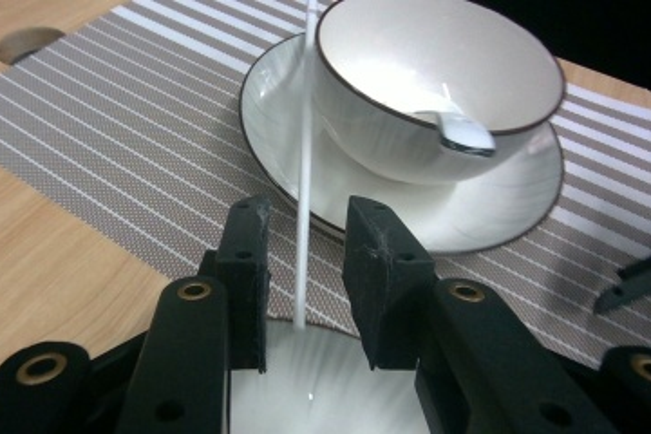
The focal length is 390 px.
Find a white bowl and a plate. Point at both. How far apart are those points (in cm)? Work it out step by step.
White bowl: at (422, 58), depth ~ 22.3 cm
Plate: at (317, 393), depth ~ 14.5 cm
Difference across the image ~ 17.0 cm
Depth difference = 22.3 - 14.5 = 7.8 cm
Straight-line distance = sqrt(difference across the image**2 + depth difference**2) = sqrt(17.0**2 + 7.8**2) = 18.7 cm
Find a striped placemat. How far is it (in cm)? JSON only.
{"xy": [103, 120], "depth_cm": 24.3}
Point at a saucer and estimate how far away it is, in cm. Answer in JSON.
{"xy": [467, 216], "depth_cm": 20.9}
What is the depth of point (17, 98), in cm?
24.8
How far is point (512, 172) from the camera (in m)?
0.222
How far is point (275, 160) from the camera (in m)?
0.209
